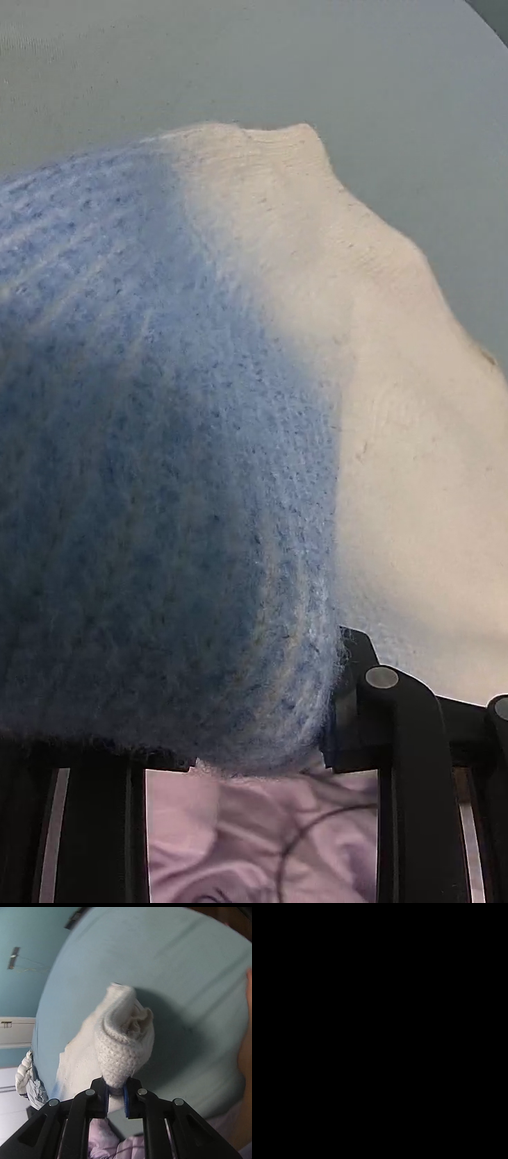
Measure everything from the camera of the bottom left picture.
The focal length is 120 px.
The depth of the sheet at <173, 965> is 21.6cm.
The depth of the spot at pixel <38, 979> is 125.7cm.
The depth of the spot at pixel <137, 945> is 26.8cm.
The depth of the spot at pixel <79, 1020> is 40.7cm.
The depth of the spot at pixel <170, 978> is 22.4cm.
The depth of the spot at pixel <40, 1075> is 81.7cm.
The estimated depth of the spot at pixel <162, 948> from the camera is 22.7cm.
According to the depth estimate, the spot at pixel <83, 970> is 41.7cm from the camera.
